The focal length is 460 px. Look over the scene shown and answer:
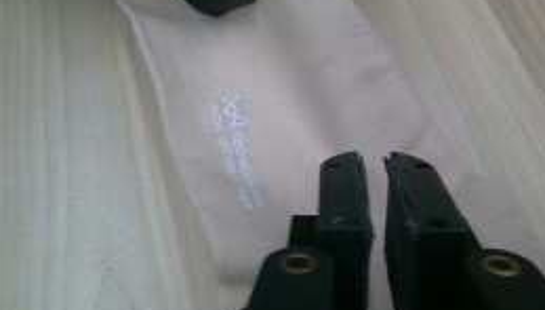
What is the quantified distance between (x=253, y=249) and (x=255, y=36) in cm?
7.5

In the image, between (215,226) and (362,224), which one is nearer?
(362,224)

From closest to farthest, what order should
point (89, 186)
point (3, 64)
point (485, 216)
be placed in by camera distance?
point (485, 216), point (89, 186), point (3, 64)

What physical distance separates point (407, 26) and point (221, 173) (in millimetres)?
94

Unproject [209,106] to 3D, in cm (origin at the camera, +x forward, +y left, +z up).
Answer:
(14.5, 1.9, 1.5)

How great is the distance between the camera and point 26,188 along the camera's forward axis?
0.477 feet

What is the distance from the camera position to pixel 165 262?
0.134 metres

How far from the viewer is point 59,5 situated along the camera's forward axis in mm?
177

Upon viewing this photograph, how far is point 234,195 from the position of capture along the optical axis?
0.124m

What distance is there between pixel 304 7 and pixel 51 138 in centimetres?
8.9

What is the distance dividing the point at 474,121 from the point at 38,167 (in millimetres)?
141

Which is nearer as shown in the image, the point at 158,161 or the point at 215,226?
the point at 215,226

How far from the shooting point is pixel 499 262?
6.6 centimetres

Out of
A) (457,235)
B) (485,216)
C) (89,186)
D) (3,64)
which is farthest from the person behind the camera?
(3,64)

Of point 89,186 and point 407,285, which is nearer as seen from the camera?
point 407,285

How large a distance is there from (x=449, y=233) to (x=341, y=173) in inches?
1.01

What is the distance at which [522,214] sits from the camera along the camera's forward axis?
0.135 metres

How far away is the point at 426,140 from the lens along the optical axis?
0.443 ft

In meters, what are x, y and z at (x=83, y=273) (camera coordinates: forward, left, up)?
(0.133, 0.052, -0.033)

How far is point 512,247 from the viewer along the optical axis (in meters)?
0.117

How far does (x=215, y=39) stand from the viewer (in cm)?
16.0

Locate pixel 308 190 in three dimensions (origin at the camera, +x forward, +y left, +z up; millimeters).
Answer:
(124, -10, -10)

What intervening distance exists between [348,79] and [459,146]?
0.045m
